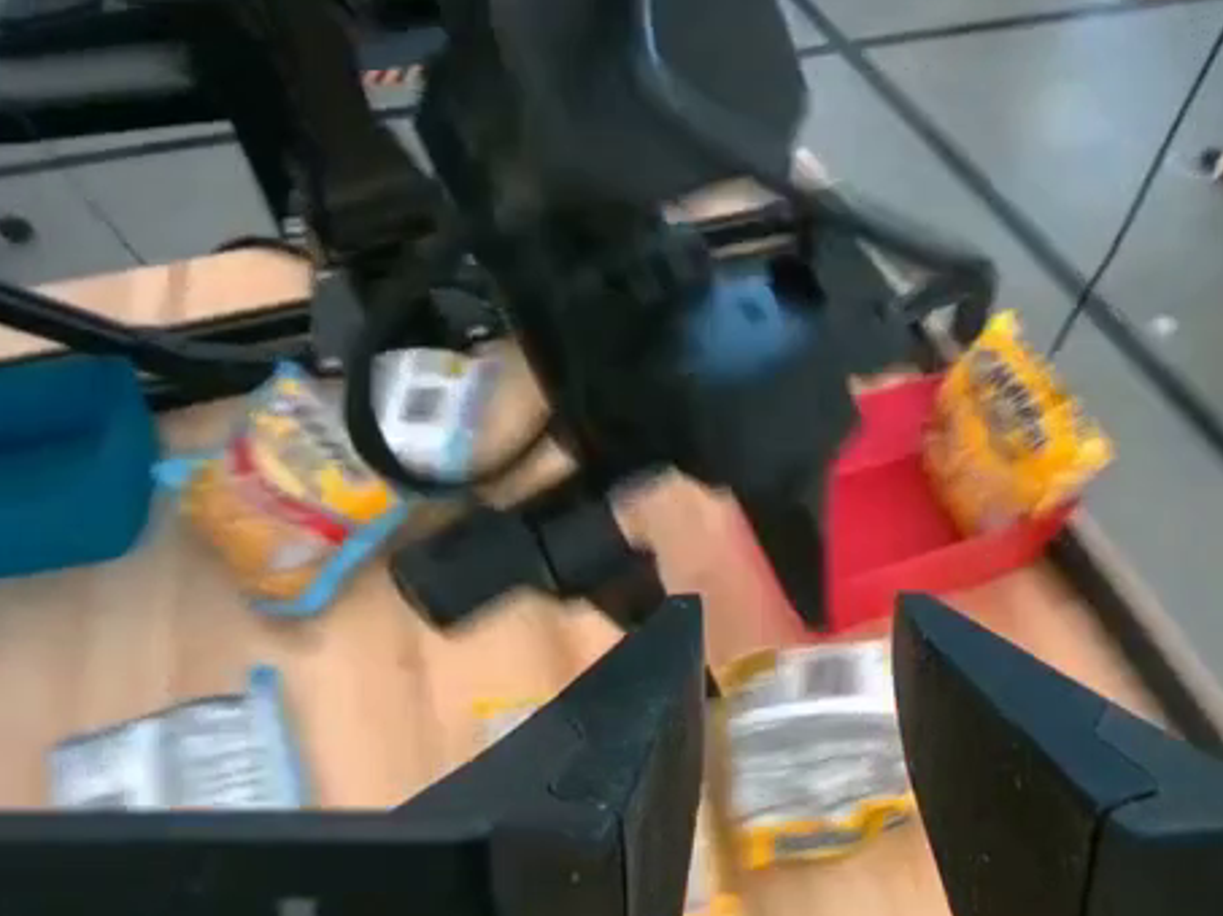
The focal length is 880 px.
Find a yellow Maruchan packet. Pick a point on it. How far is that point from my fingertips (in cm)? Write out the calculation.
Where the fingertips would meet: at (810, 626), depth ≈ 10.9 cm
Yellow Maruchan packet: at (1016, 447), depth ≈ 49.4 cm
Ahead = object depth - fingertip depth = 49.4 - 10.9 = 38.5 cm
Right of the fingertips ≈ 15.4 cm
Down from the fingertips ≈ -3.5 cm
Total distance = √(ahead² + right² + down²) = √(38.5² + 15.4² + (-3.5)²) = 41.6 cm
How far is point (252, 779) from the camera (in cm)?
43.8
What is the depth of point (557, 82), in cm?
17.8
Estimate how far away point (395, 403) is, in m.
0.590
